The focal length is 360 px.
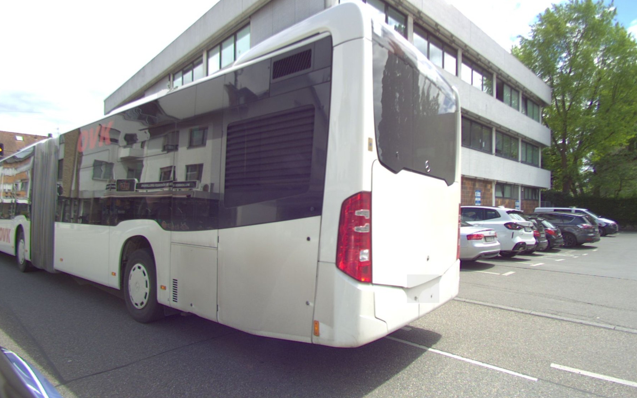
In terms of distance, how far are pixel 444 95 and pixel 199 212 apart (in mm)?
2738

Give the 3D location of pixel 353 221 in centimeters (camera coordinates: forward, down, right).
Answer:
(255, 16, 25)

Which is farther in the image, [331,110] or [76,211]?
[76,211]

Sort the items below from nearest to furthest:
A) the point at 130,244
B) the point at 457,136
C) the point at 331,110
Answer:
the point at 457,136
the point at 331,110
the point at 130,244

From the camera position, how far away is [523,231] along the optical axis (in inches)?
387

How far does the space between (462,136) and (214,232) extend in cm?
248

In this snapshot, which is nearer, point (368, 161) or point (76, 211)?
point (368, 161)

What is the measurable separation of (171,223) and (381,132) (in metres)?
2.71

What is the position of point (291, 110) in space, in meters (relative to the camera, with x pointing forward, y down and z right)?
(3.14, -0.75, -0.24)

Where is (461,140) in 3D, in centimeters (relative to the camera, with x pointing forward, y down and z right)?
(216, -35, 87)

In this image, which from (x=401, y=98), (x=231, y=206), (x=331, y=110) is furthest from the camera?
(x=231, y=206)

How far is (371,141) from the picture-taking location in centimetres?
260

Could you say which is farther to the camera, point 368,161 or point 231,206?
point 231,206

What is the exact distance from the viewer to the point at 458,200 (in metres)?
2.26

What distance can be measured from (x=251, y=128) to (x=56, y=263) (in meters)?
4.52

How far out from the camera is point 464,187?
2196 mm

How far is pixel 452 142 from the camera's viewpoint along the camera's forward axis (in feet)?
7.24

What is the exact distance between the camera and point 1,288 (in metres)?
6.56

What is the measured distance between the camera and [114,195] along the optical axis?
6.70 metres

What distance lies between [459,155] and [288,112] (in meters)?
1.55

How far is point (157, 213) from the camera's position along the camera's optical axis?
4.93m

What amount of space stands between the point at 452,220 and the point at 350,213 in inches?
27.4

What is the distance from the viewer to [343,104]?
2.77 metres
